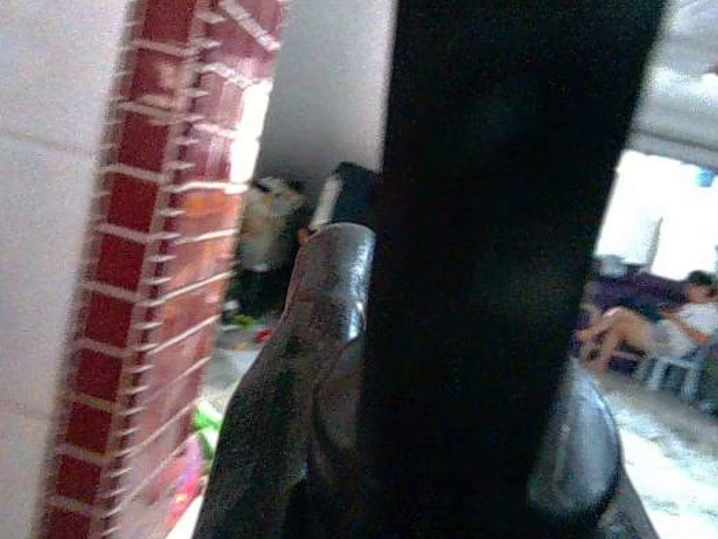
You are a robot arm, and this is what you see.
1. Is the spot at x=155, y=70 farther from the camera than the spot at x=28, y=516, or is it the other way around?
[a] the spot at x=155, y=70
[b] the spot at x=28, y=516
b
2. Find the real distance, not the image one, between the spot at x=155, y=70 and the spot at x=28, y=516.
[a] 604 millimeters
[b] 405 millimeters
b
3. Please compare the spot at x=573, y=174 and the spot at x=363, y=285 and say which is nearer to the camera.
[a] the spot at x=363, y=285
[b] the spot at x=573, y=174
b
4. The spot at x=363, y=285 and the spot at x=350, y=255: distance?
8 millimeters
5. distance camera the spot at x=350, y=255
[a] 48 millimeters
[b] 25 millimeters
[c] 13 millimeters
[d] 93 millimeters
d
6. depth from camera for the spot at x=475, y=464
[a] 75 millimeters
[b] 53 millimeters
[c] 104 millimeters
[d] 38 millimeters
b
7. Not the pixel distance, the real one: how far is the spot at x=573, y=174 from the spot at x=56, y=494?
[a] 833 millimeters
[b] 561 millimeters
b
8. I want to know how far the spot at x=56, y=494 is from the camera.
[a] 202 millimeters
[b] 314 millimeters
[c] 487 millimeters
c
